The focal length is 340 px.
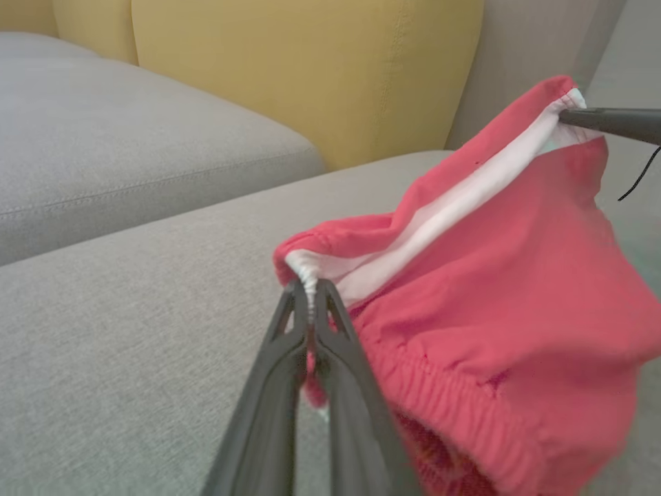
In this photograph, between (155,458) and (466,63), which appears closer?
(155,458)

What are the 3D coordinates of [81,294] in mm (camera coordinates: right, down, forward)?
(-144, 27, 182)

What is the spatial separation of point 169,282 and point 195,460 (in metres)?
0.110

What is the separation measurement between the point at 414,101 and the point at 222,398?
63.9 centimetres

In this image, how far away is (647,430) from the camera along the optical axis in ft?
0.520

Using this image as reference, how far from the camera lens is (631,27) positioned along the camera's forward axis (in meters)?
0.763

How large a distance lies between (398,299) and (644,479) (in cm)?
13.4

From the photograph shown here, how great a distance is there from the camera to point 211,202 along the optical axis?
47.2cm

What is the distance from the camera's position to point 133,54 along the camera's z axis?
1229 millimetres

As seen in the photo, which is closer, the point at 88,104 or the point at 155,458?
the point at 155,458

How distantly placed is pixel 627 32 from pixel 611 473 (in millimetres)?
1018

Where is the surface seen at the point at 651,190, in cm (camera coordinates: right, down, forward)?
(77.5, -13.9, 83.3)

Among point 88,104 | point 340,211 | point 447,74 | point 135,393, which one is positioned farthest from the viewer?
point 447,74

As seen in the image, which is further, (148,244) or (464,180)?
(148,244)

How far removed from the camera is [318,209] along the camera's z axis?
0.997ft

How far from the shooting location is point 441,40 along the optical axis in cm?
61.4

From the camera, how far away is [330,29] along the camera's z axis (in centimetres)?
61.3

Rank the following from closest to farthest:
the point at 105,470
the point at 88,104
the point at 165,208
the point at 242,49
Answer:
the point at 105,470 → the point at 165,208 → the point at 88,104 → the point at 242,49

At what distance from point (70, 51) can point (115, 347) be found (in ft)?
5.382

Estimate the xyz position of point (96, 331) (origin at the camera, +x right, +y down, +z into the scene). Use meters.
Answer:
(-0.118, 0.042, 0.158)

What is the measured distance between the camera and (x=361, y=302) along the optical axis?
0.126 m

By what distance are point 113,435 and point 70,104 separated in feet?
2.128

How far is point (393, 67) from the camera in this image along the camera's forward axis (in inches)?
22.93
